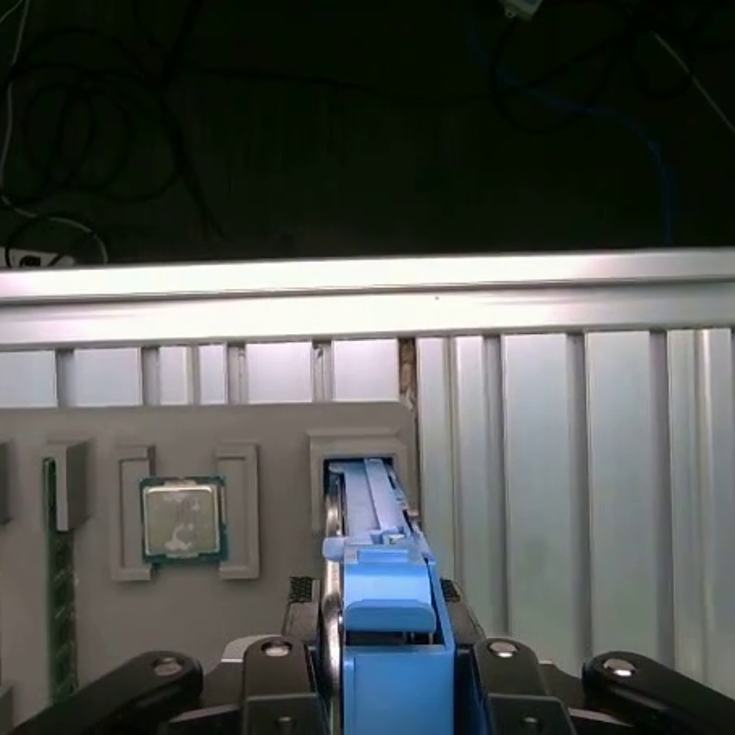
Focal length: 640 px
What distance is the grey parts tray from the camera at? around 29.0cm
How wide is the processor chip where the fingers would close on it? around 3.5cm
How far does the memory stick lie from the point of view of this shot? around 26.9cm
